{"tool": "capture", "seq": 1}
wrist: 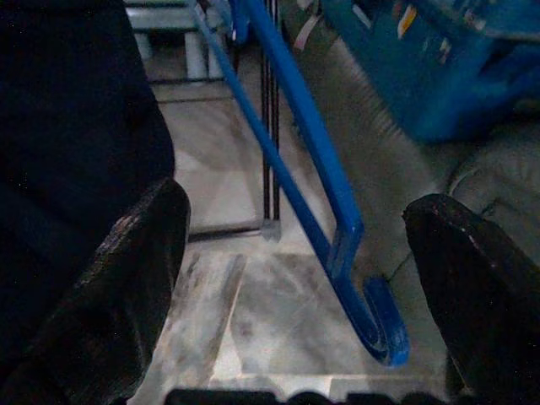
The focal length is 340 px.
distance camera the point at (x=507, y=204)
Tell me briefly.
Somewhere near 48.6 cm.
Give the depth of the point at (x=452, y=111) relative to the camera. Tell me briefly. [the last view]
It's roughly 51.6 cm from the lens.
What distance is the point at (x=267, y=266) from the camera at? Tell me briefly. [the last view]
Depth: 89.5 cm.
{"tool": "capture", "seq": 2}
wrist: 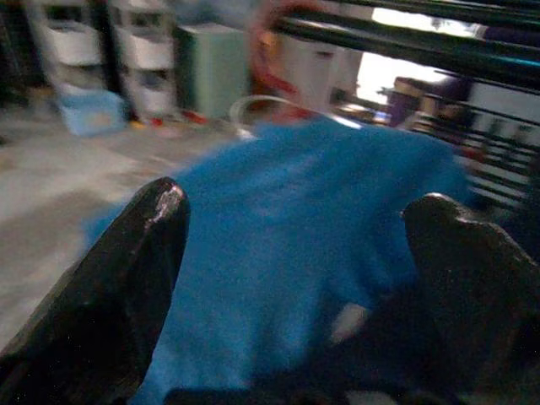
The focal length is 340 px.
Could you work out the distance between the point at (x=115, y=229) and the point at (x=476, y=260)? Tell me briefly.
It comes to 7.5 cm.
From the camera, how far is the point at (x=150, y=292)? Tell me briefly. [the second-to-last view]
The point at (x=150, y=292) sits about 7.5 cm away.
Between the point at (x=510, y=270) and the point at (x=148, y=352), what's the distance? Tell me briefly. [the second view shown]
About 7.4 cm.
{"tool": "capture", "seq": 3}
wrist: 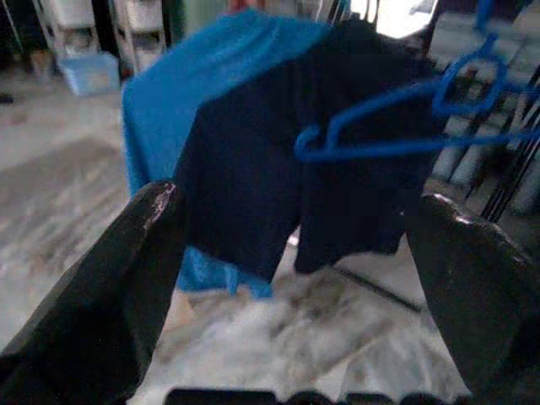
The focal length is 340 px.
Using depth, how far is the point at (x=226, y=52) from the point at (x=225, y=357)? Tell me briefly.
approx 72.6 cm
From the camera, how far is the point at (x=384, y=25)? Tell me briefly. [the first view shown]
The camera is 65.0 cm from the point at (x=384, y=25).
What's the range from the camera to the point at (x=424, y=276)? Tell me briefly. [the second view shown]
Depth: 9.2 cm.
